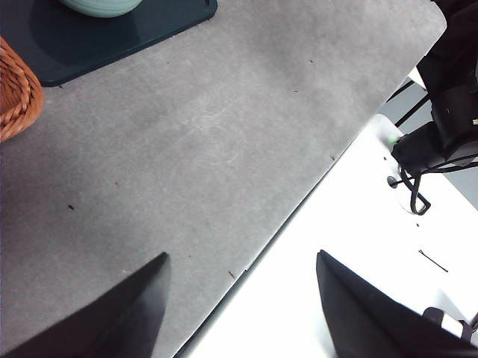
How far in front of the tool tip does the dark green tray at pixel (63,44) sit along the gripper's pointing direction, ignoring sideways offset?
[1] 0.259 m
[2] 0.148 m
[1]
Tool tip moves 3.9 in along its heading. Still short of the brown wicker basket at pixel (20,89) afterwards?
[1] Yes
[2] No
[1]
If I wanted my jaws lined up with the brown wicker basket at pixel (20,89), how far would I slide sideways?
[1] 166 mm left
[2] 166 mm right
[1]
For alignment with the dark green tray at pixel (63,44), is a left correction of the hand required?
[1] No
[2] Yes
[2]
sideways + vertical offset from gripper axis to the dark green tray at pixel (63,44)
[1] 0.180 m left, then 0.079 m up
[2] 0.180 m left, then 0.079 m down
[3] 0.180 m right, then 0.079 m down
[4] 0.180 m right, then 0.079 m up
[1]
